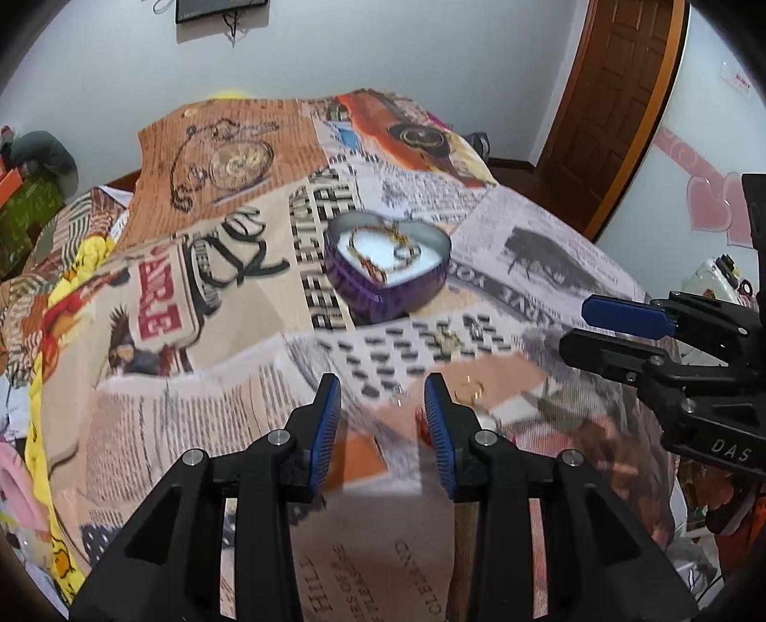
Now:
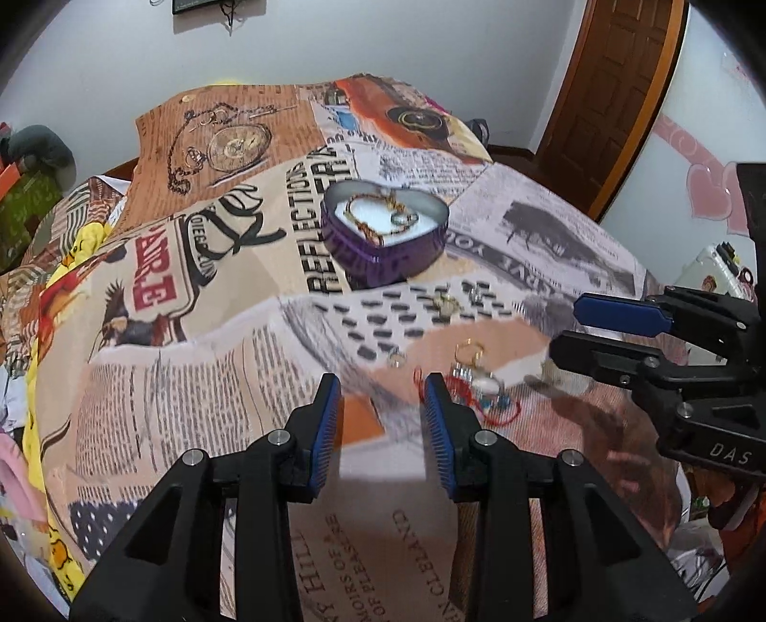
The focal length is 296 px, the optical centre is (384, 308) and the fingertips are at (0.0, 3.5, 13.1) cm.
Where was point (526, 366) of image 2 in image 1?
[523, 402]
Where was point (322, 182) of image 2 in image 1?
[325, 209]
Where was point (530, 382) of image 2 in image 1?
[526, 418]
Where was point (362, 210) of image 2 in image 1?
[365, 243]
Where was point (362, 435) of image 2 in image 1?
[366, 472]
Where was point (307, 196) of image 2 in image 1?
[310, 225]
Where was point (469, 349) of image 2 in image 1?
[469, 388]
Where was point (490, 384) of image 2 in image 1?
[488, 422]
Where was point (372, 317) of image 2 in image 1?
[375, 355]
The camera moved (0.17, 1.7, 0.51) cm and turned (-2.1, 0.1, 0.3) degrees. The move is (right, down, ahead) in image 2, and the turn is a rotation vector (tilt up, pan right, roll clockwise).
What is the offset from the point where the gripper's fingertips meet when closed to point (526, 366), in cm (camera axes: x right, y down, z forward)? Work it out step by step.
Match in image 1: (523, 402)
Lens distortion: too large to triangulate
Depth ~ 15.4 cm
Right of the camera ~ 8.2 cm
Down from the camera ~ 3.3 cm
Offset = (right, down, depth) - fingertips = (8.2, 3.3, 15.4) - (0.0, 3.5, 13.1) = (8.2, -0.2, 2.3) cm
Is that point where the fingertips would close? no
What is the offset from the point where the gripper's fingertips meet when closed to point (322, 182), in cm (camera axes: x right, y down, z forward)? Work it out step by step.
Match in image 1: (325, 209)
Lens distortion: too large to triangulate
Depth ~ 27.5 cm
Right of the camera ~ -6.2 cm
Down from the camera ~ -12.7 cm
Offset = (right, down, depth) - fingertips = (-6.2, -12.7, 27.5) - (0.0, 3.5, 13.1) = (-6.2, -16.2, 14.4) cm
Is that point where the fingertips would close? no
